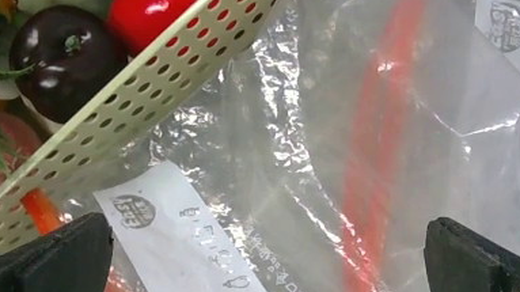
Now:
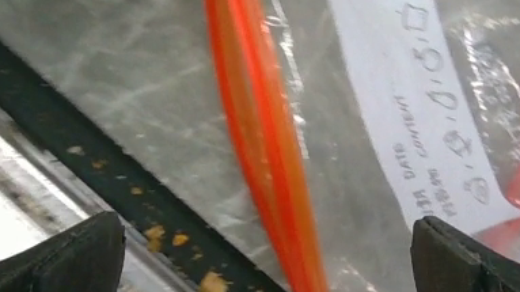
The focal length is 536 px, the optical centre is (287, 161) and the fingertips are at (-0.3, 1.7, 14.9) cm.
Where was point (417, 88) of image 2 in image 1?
[213, 284]
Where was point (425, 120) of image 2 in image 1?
out of view
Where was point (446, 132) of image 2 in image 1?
out of view
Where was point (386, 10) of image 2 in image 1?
[182, 240]
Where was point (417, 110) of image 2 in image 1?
out of view
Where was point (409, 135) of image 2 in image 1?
out of view
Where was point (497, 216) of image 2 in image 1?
out of view
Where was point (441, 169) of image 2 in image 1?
out of view
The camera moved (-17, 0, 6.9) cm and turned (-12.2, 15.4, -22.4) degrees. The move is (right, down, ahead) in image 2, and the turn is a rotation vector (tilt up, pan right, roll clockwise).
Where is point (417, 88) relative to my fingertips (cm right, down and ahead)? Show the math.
Match in image 1: (213, 284)
Lens distortion: small
Without the rotation = (213, 284) rotated by (12.2, -15.4, 22.4) degrees = (40, 106)
Shift in x = 40 - 417 = -377 px
Pixels from centre = 40 - 287 = -247 px
Depth = (focal length * move right - pixels from centre * move ahead) / shift = (536 * (-17) - (-247) * 6.9) / (-377) = (-9112 - (-1704.3)) / (-377) = -7407.7 / (-377) = 19.6 cm
Right of the camera = (x - centre x) * depth / focal length = (417 - 287) * 19.6 / 536 = 4.8 cm
Down from the camera = (y - centre y) * depth / focal length = (88 - 161) * 19.6 / 536 = -2.7 cm
From the fingertips = (right, down, depth) - fingertips = (4.8, -2.7, 19.6) - (-0.3, 1.7, 14.9) = (5.1, -4.4, 4.7) cm
Between the fingers? no
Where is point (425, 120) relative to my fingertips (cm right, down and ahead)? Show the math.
Match in image 1: out of view, so can't triangulate
Depth: about 19.4 cm
Right of the camera = (x - centre x) * depth / focal length = (425 - 287) * 19.4 / 536 = 5.0 cm
Down from the camera = (y - centre y) * depth / focal length = (120 - 161) * 19.4 / 536 = -1.5 cm
From the fingertips = (right, down, depth) - fingertips = (5.0, -1.5, 19.4) - (-0.3, 1.7, 14.9) = (5.3, -3.2, 4.5) cm
Between the fingers? no
